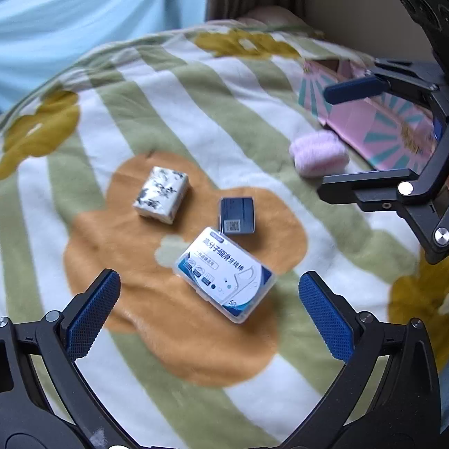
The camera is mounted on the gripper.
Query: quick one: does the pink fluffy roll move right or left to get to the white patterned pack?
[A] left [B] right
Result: [A]
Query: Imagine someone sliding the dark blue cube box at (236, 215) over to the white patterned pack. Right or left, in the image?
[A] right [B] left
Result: [B]
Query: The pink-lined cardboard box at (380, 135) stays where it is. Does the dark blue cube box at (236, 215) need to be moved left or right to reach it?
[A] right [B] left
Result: [A]
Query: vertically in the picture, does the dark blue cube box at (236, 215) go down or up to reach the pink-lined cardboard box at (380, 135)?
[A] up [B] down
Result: [A]
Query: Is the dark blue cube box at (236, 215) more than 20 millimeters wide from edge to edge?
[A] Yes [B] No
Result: [A]
